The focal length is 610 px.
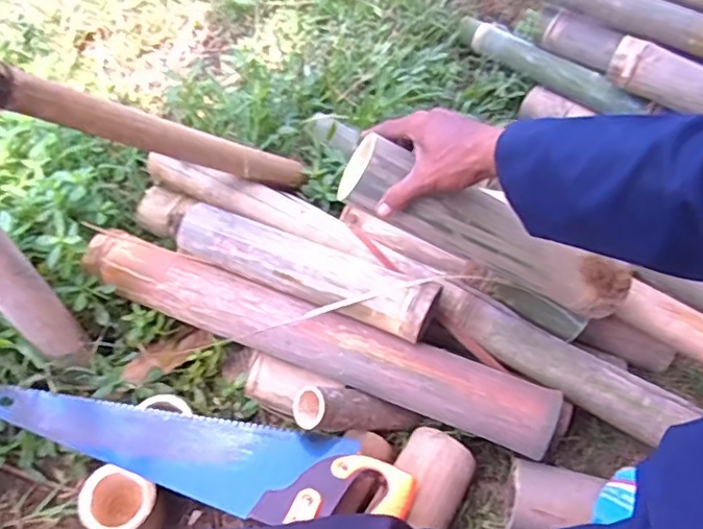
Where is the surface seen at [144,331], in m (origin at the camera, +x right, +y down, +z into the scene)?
(-0.276, 0.089, 0.813)

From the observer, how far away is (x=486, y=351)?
29.92 inches

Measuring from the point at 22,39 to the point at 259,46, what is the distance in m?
0.412

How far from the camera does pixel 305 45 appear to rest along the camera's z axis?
1.109m

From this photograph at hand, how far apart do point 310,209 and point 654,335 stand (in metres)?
0.472

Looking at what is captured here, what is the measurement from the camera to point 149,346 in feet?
2.785

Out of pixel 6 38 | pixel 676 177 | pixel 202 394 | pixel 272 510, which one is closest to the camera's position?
pixel 676 177

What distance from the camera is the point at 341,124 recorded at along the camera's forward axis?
92.5 cm

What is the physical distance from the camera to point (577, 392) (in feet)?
2.393

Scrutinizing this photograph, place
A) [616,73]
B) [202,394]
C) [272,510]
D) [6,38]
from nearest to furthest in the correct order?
[272,510] < [202,394] < [616,73] < [6,38]

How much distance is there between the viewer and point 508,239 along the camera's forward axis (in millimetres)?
649

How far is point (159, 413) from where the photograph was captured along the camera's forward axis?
73.0cm

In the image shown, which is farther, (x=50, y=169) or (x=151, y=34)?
(x=151, y=34)

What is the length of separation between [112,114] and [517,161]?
396 millimetres

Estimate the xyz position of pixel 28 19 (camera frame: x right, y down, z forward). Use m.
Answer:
(-0.590, -0.448, 1.113)

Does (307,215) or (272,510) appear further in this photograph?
(307,215)

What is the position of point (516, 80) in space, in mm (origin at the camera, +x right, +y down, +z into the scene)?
(294, -326, 1086)

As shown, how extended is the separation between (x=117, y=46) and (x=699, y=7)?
3.144 feet

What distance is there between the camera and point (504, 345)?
74.6cm

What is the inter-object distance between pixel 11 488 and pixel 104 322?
0.774 ft

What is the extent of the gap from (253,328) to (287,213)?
0.161 meters

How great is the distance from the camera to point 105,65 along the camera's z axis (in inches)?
42.67

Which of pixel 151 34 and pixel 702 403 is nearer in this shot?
pixel 702 403
